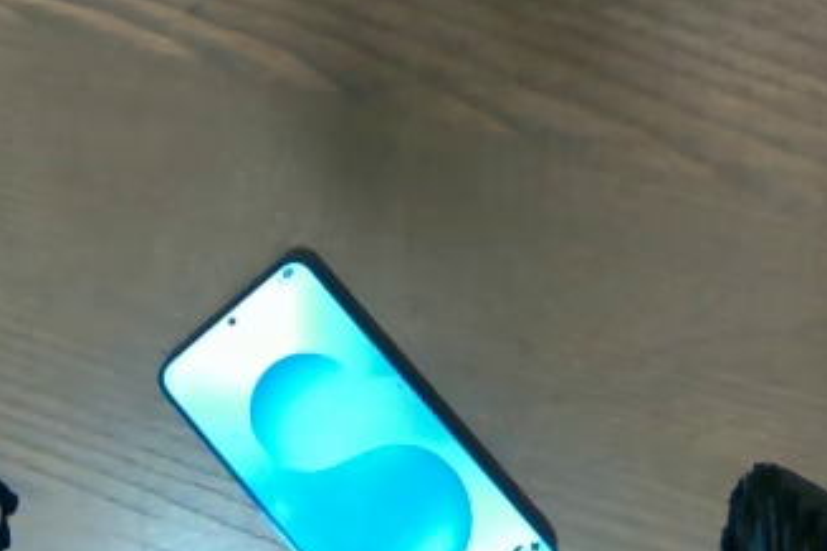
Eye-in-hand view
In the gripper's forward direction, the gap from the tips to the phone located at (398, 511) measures 6.2 inches.
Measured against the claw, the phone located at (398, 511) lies right.
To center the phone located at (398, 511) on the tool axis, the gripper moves 0.5 inches right and 6.3 inches down.
